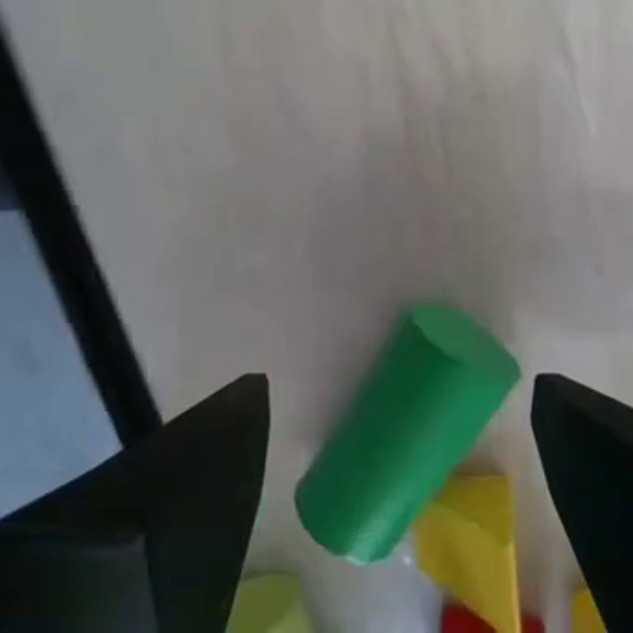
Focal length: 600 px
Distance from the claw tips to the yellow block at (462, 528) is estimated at 0.070 m.
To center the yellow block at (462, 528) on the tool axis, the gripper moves 0.019 m right and 0.059 m down.
